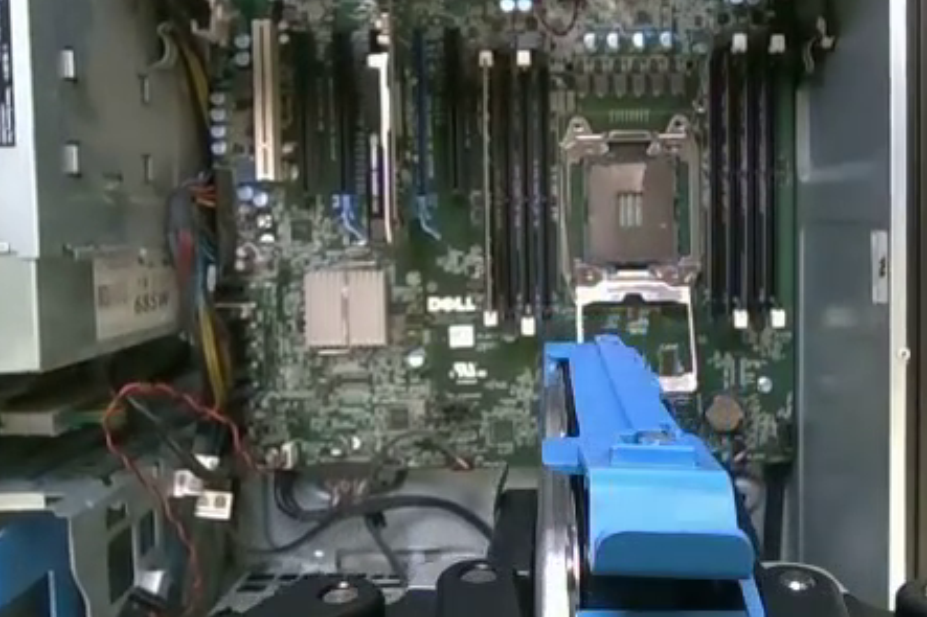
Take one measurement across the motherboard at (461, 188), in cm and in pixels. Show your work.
True size ~ 31.2 cm
Edges: (235, 191), (792, 184)
Apparent size = sqrt((792 - 235)**2 + (191 - 184)**2) = 557 px
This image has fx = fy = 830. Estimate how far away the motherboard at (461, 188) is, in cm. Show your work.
Depth = focal length * true size / apparent size = 830 * 31.2 / 557 = 46.5 cm
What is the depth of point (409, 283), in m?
0.471
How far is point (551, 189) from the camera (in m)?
0.466
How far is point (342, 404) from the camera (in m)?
0.476
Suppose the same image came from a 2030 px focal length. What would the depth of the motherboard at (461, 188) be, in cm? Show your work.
Depth = focal length * true size / apparent size = 2030 * 31.2 / 557 = 113.7 cm
